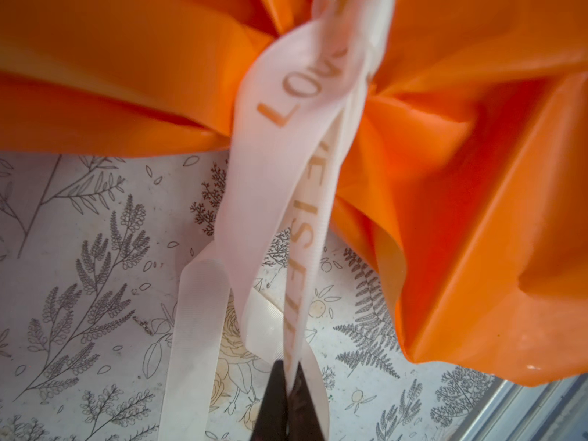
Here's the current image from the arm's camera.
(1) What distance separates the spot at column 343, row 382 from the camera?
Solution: 15 centimeters
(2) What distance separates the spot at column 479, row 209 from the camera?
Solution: 9 centimeters
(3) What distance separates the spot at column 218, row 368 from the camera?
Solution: 14 centimeters
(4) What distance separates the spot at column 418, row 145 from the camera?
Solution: 10 centimeters
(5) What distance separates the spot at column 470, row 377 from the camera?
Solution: 18 centimeters
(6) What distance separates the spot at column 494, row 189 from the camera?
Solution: 9 centimeters
